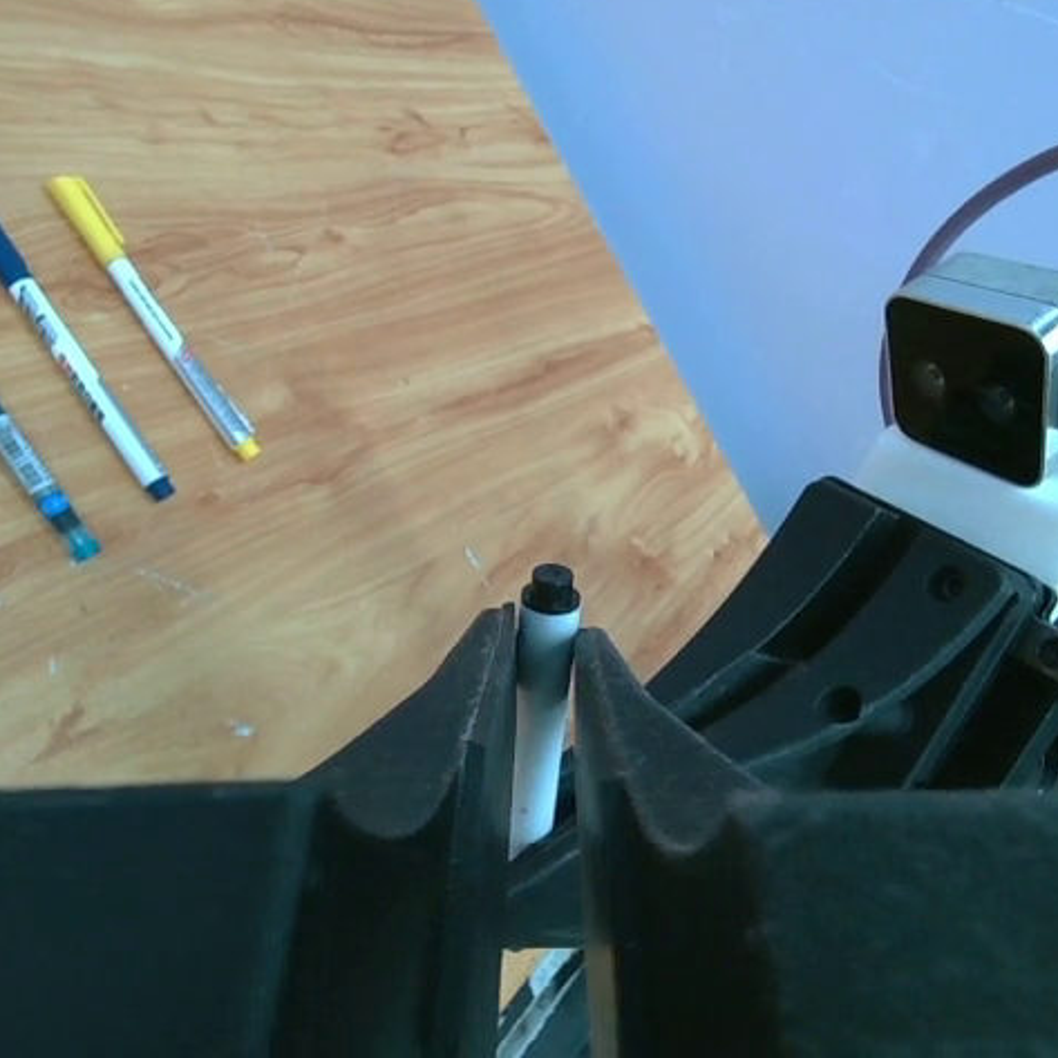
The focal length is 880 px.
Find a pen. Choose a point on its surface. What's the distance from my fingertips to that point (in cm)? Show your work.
Where the fingertips would meet: at (543, 638), depth ≈ 14.9 cm
Pen: at (70, 191), depth ≈ 36.6 cm
Ahead = object depth - fingertip depth = 36.6 - 14.9 = 21.7 cm
Right of the fingertips ≈ -20.2 cm
Down from the fingertips ≈ -16.2 cm
Straight-line distance = √(ahead² + right² + down²) = √(21.7² + (-20.2)² + (-16.2)²) = 33.8 cm
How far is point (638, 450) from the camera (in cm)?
61.3
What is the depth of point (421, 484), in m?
0.462
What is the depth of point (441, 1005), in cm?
7.3
